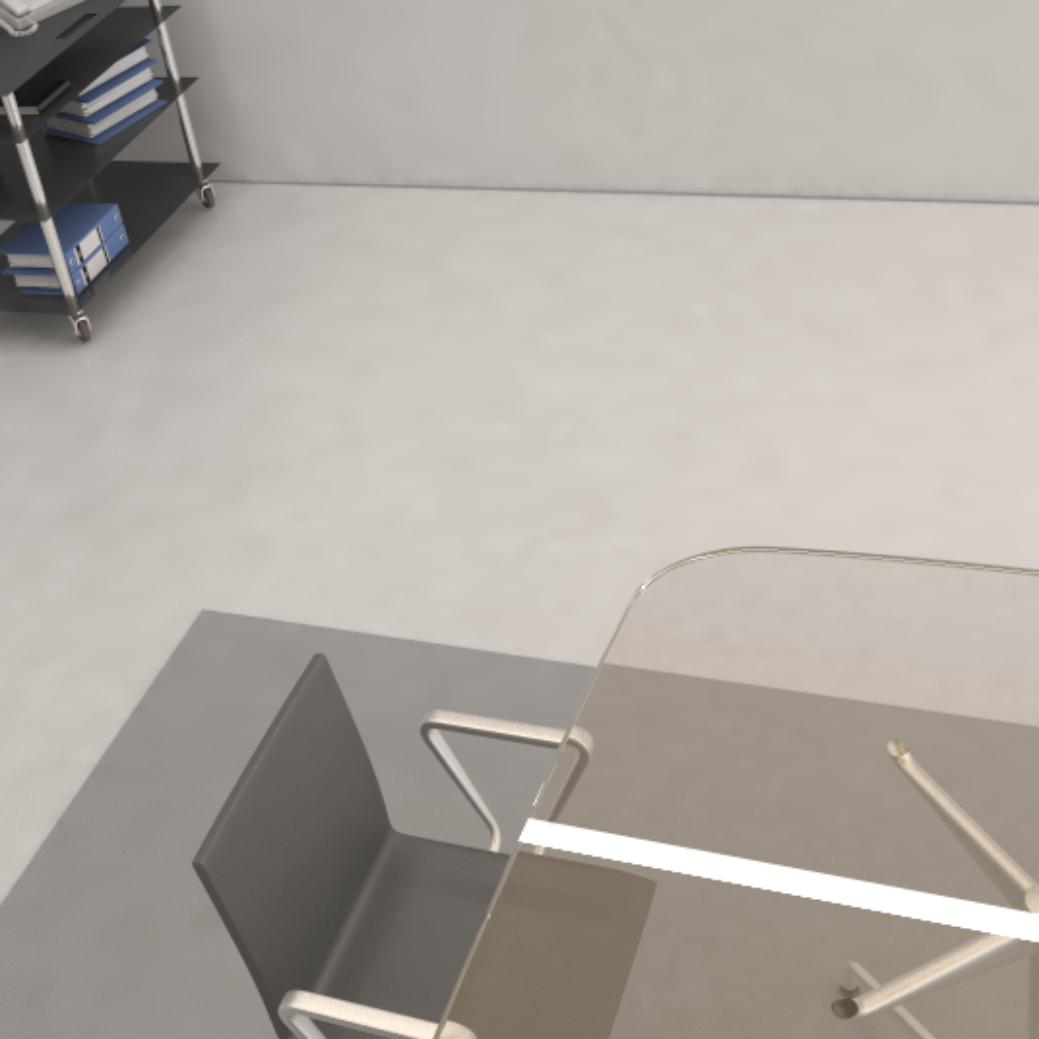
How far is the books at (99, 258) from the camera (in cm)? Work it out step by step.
Edge pixels: (13, 283), (128, 246)
Real span ~ 37.9 cm
Span in the image = sqrt((128 - 13)**2 + (283 - 246)**2) = 121 px
Focal length ~ 1720 px
Depth = focal length * real span / span in the image = 1720 * 37.9 / 121 = 538.7 cm
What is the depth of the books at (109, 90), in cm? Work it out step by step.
Edge pixels: (57, 113), (155, 63)
Real span ~ 35.4 cm
Span in the image = sqrt((155 - 57)**2 + (113 - 63)**2) = 110 px
Depth = focal length * real span / span in the image = 1720 * 35.4 / 110 = 553.5 cm
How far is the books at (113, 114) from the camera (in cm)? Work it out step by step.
Edge pixels: (45, 132), (158, 91)
Real span ~ 38.6 cm
Span in the image = sqrt((158 - 45)**2 + (132 - 91)**2) = 120 px
Depth = focal length * real span / span in the image = 1720 * 38.6 / 120 = 553.3 cm
